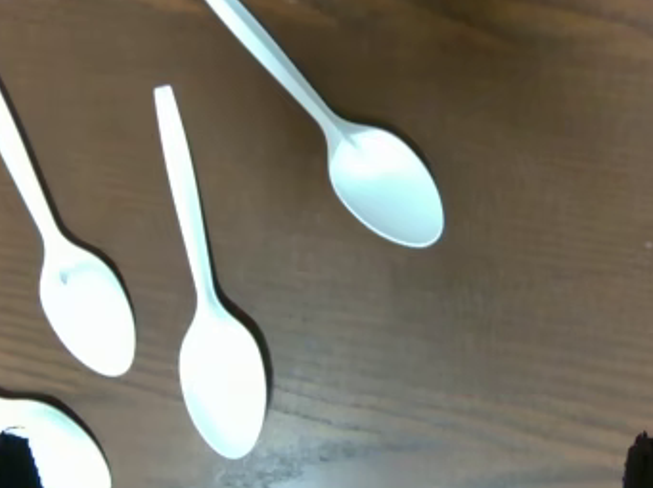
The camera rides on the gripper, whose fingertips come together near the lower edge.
Q1. Looking down the gripper's axis, how far ahead of the tips is the spoon at (87, 309)?
A1. ~17.1 centimeters.

Q2. Is the spoon at (87, 309) on the gripper's right or left side?
A2. Left.

